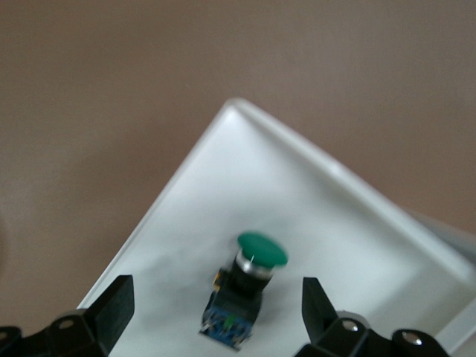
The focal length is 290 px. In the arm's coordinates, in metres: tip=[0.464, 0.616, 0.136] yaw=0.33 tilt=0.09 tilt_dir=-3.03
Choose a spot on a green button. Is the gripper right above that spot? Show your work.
Green button: pixel (262, 251)
Spot straight below the gripper: (238, 228)
Offset right in the image ≈ 0.024 m
Offset up in the image ≈ -0.011 m
Image right, in the arm's axes = (cos(yaw), sin(yaw)) = (cos(0.33), sin(0.33)) = (0.946, 0.324)
Image up, in the arm's axes = (-sin(yaw), cos(yaw)) = (-0.324, 0.946)
Move = offset right * image right + offset up * image up = 0.024 * (0.946, 0.324) + (-0.011) * (-0.324, 0.946) = (0.026, -0.003) m
Target = tip + move = (0.464, 0.616) + (0.026, -0.003) = (0.490, 0.613) m
Length of the move = sqrt(0.026^2 + (-0.003)^2) = 0.026 m
Lined up (within 0.02 m)? 0.026 >= 0.02, so no
